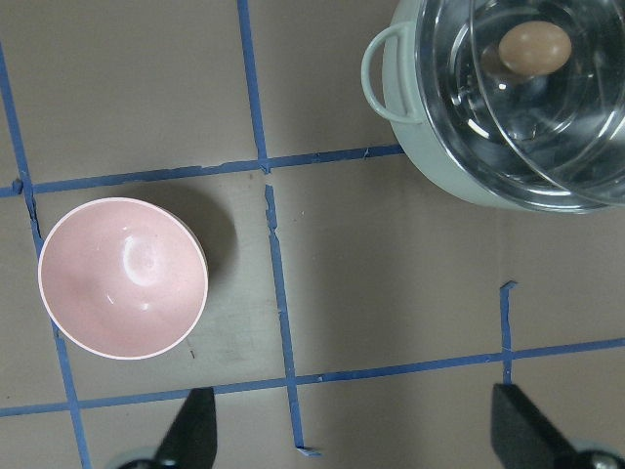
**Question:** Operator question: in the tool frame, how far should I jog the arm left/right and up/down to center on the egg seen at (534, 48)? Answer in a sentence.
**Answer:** Aligning the claw with the egg seen at (534, 48) in the gripper's frame takes 164 millimeters right and 186 millimeters up.

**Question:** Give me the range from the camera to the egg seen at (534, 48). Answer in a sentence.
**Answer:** The picture puts the egg seen at (534, 48) at a depth of 362 millimeters.

